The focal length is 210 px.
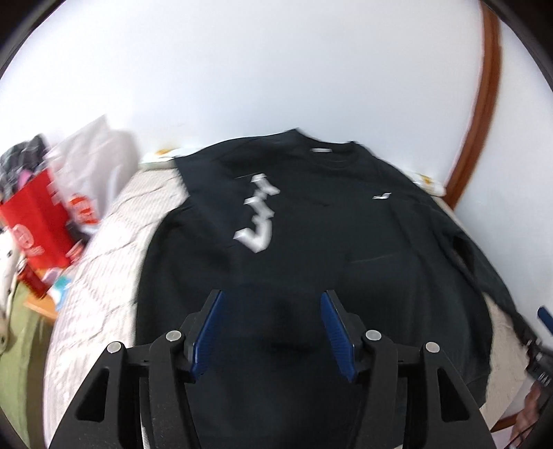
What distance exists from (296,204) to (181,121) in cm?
32.7

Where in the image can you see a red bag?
(38, 221)

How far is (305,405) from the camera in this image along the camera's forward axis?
0.503 feet

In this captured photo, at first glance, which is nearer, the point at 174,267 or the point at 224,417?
the point at 224,417

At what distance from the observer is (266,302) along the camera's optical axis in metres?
0.232

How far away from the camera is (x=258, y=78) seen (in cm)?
35.5

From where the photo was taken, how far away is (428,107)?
1.252 feet

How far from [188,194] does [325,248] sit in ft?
0.782

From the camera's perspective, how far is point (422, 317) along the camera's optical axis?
218 mm

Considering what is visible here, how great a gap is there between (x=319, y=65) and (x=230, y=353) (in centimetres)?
53.1

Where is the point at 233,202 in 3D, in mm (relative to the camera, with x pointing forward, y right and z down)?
(332, -61, -57)

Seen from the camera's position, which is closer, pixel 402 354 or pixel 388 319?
pixel 402 354

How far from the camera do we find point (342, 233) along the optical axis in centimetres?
33.7

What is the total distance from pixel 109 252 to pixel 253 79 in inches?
16.84

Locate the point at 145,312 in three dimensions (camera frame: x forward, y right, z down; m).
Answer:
(0.201, -0.145, 0.085)

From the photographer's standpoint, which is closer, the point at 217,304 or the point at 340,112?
the point at 217,304

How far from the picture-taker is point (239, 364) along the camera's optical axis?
0.595 ft

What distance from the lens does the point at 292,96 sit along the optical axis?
1.267ft
